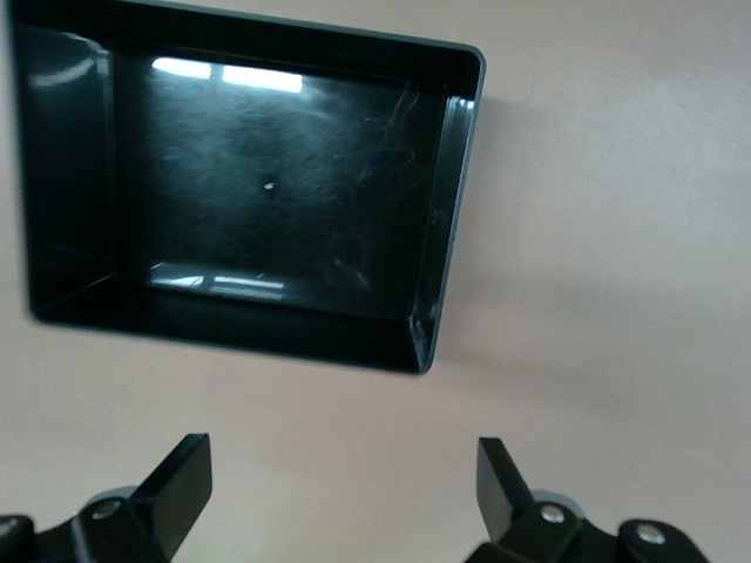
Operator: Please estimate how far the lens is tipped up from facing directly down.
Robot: 14 degrees
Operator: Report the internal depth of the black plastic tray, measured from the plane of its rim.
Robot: 8.8 centimetres
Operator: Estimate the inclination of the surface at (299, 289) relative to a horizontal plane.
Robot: 1 degree
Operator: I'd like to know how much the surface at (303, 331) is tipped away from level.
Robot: 86 degrees
